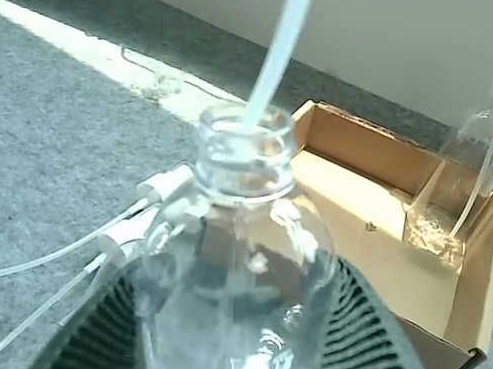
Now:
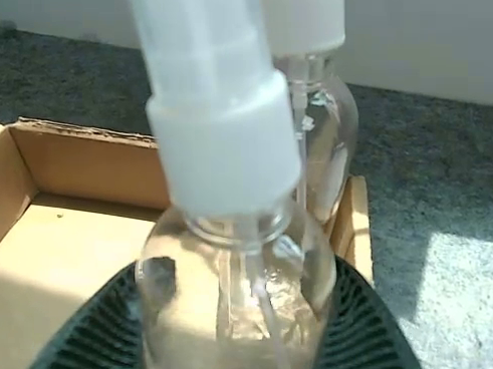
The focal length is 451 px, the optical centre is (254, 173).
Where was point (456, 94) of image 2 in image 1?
out of view
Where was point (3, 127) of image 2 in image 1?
[313, 104]
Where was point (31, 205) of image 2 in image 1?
[303, 150]
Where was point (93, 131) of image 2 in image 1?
[358, 119]
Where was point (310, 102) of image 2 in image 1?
out of view
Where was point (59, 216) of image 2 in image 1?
[317, 160]
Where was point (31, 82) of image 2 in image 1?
[296, 89]
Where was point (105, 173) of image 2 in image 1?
[353, 144]
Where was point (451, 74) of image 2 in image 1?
out of view
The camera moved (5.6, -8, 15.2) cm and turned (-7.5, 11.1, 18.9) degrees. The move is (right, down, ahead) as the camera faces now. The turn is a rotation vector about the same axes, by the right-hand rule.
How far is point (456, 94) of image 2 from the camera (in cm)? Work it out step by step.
Match in image 1: out of view, so can't triangulate
Depth by eye ≈ 29.0 cm
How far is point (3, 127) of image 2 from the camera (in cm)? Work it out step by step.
Match in image 1: (313, 104)
Lens distortion: small
Corrected for the turn = (313, 104) rotated by (7.5, -11.1, -18.9) degrees = (191, 42)
Disparity in x = 191 - 3 = 188 px
Pixels from centre = 191 - 254 = -63 px
Depth = (focal length · move right - pixels from centre · move ahead) / disparity = (451 · 5.6 - (-63) · 15.2) / 188 = (2525.6 - (-957.6)) / 188 = 3483.2 / 188 = 18.5 cm
